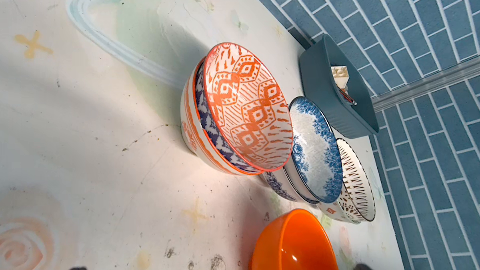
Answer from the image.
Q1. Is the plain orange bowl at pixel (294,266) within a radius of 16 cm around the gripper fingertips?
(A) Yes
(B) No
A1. B

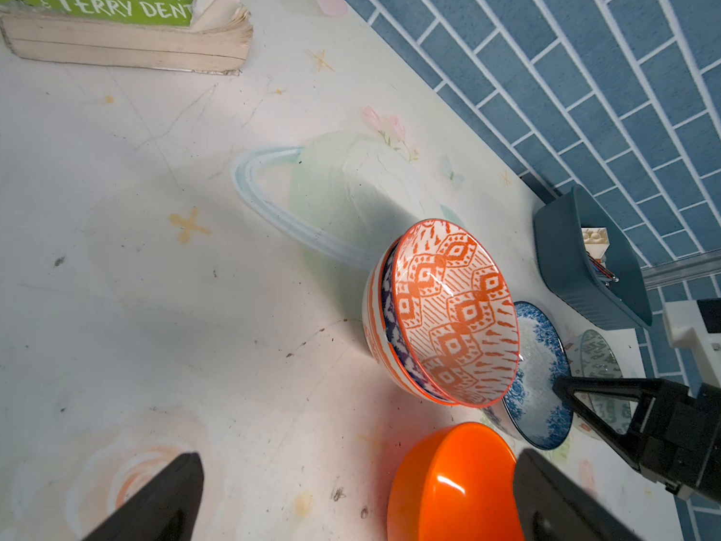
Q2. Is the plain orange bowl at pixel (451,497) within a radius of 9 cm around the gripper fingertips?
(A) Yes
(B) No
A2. B

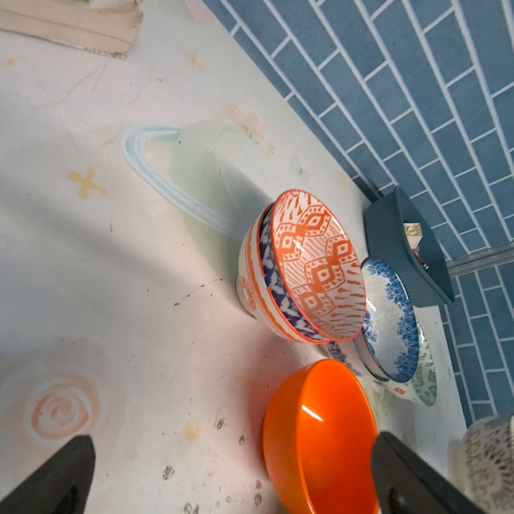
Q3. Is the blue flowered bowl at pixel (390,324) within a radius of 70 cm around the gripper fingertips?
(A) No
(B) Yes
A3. B

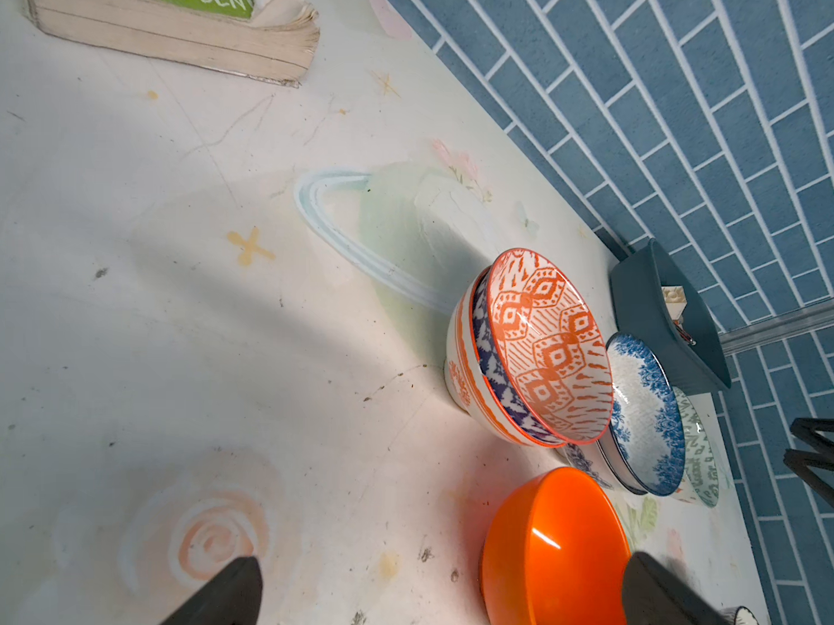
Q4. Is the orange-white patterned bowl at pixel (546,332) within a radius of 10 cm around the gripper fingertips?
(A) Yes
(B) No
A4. B

